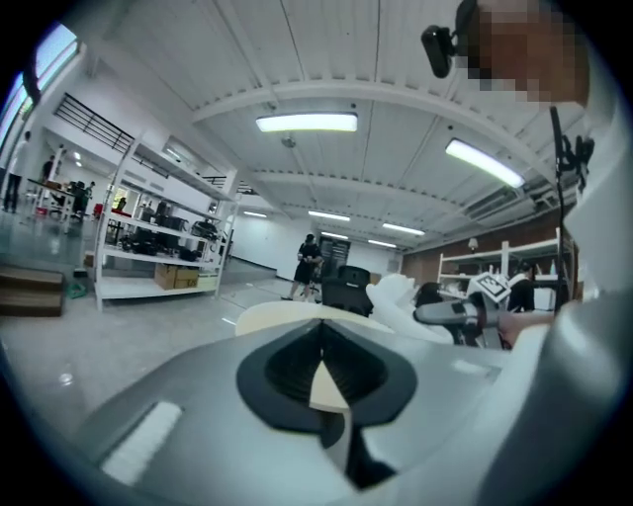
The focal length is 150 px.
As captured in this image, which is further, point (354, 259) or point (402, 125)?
point (354, 259)

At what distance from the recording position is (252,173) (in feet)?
9.864

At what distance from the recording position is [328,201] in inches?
150.51

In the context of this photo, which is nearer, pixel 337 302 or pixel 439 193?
pixel 337 302

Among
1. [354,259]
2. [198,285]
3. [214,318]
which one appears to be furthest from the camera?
[354,259]

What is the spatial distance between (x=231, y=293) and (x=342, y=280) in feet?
8.422

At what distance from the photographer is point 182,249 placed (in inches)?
66.82

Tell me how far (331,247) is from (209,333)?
14.982ft

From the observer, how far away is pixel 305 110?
1350 millimetres

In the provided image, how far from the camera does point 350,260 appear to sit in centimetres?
524.4

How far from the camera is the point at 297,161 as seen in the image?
244.3 centimetres

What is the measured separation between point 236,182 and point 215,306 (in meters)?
2.366

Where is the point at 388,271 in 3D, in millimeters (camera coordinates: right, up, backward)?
(2503, -878, -5034)

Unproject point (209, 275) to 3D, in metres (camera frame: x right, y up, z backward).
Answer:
(-1.779, -0.459, -2.065)

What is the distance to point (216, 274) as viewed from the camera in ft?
7.281

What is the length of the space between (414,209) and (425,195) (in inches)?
26.29

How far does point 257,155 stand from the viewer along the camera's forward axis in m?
2.396
